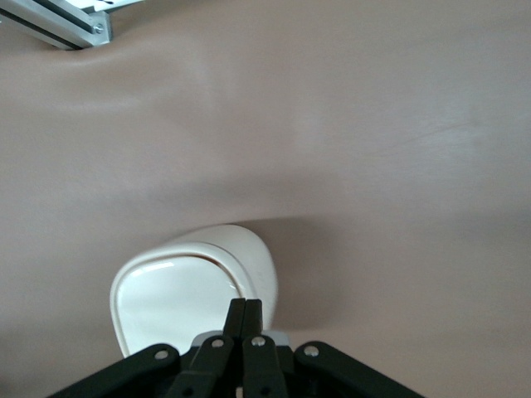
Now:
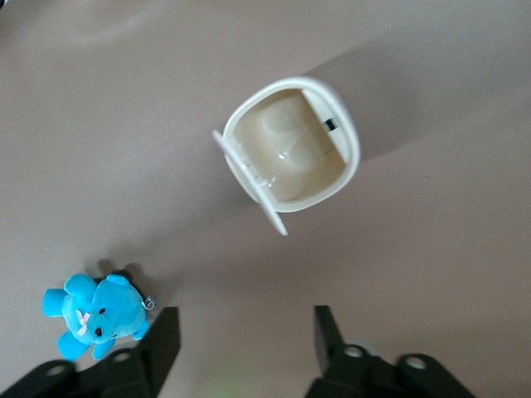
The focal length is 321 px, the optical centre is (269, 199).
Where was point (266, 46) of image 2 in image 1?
[216, 183]
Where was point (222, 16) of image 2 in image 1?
[183, 138]
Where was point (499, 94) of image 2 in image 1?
[426, 315]
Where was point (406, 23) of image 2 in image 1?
[355, 216]
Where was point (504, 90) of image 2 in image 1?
[431, 312]
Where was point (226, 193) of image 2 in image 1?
hidden
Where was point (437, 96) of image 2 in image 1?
[368, 294]
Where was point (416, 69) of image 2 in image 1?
[354, 260]
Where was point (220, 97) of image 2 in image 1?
[152, 212]
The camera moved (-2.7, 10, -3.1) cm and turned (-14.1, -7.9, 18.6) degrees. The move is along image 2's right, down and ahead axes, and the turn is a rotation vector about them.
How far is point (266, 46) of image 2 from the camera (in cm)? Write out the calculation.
In image 1: (216, 183)
Lens distortion: small
Without the rotation = (216, 183) rotated by (14.1, 7.9, -18.6) degrees = (244, 115)
Shift in y = 115 − 46 = 69 px
Pixels from centre = 115 − 199 = -84 px
Depth = (focal length × move down − pixels from centre × move ahead) ÷ shift = (321 × 10 − (-84) × (-3.1)) ÷ 69 = (3210 − 260.4) ÷ 69 = 2949.6 ÷ 69 = 42.7 cm
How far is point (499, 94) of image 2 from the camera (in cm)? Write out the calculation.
In image 1: (426, 315)
Lens distortion: small
Without the rotation = (426, 315) rotated by (14.1, 7.9, -18.6) degrees = (495, 174)
Shift in y = 174 − 94 = 80 px
Pixels from centre = 174 − 199 = -25 px
Depth = (focal length × move down − pixels from centre × move ahead) ÷ shift = (321 × 10 − (-25) × (-3.1)) ÷ 80 = (3210 − 77.5) ÷ 80 = 3132.5 ÷ 80 = 39.2 cm
